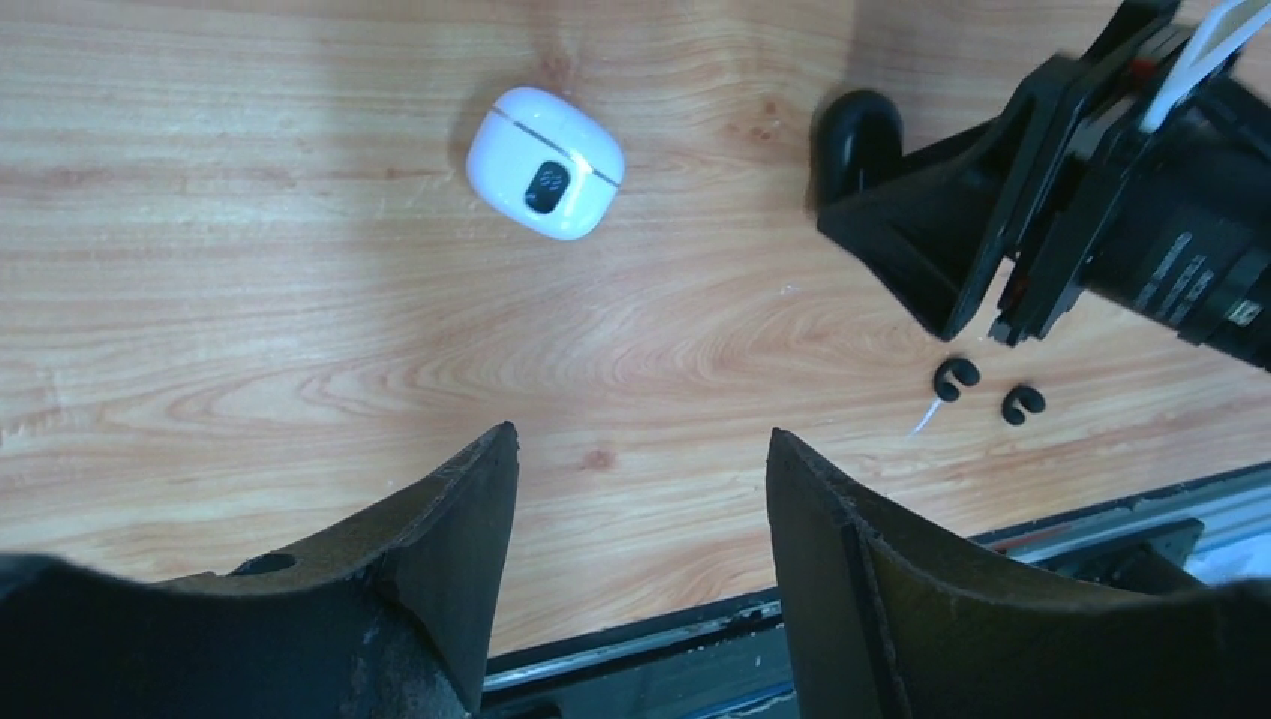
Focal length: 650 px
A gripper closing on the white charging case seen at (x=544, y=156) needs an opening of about 52 millimetres.
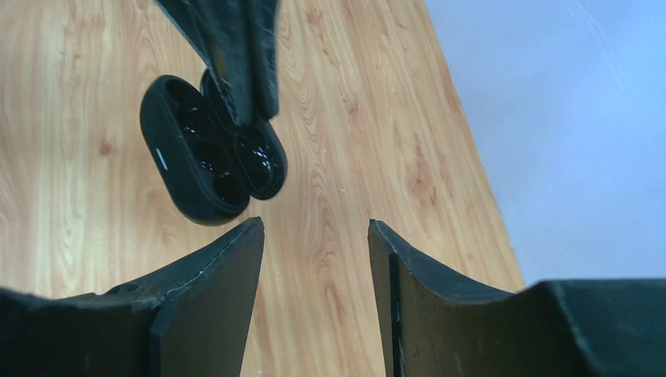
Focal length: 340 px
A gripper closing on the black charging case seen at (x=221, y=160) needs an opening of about 44 millimetres.
